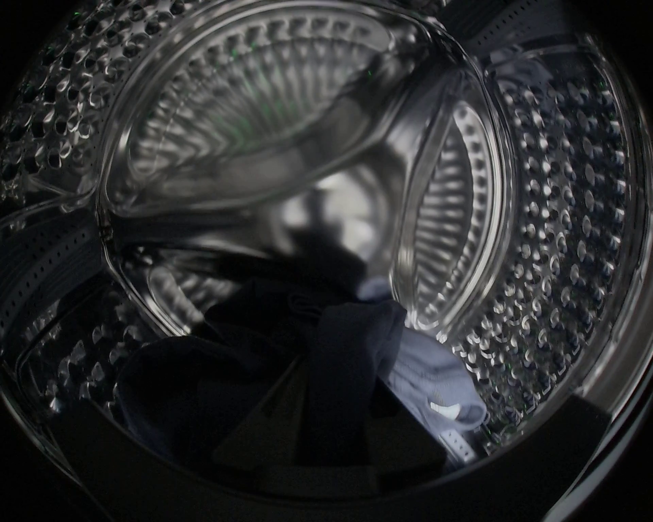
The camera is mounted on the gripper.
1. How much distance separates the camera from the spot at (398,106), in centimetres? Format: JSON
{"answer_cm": 9.8}
